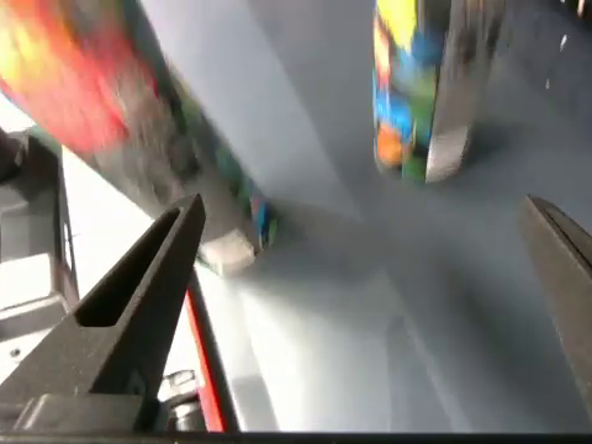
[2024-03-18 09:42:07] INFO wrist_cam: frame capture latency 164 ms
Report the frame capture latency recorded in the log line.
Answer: 164 ms
So how far is the spot at (37, 360) from the point seen at (427, 86)? (in cm)
Answer: Just about 18.9cm.
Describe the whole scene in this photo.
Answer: Two blurry, brightly colored packages stand on a smooth grey surface, seen from between dark gripper fingers. To the left is a white area with a red strip, along with some black and metallic parts. The picture is tilted and has noticeable motion blur.
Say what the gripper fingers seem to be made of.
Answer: They seem to be made of dark plastic or a similar hard material.
distance camera the point seen at (427, 86)
(in cm)
Answer: Depth: 19.7cm.
Can you tell how far the spot at (247, 70) is from the camera? (in cm)
Answer: 36.7cm or so.
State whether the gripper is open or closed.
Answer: Open
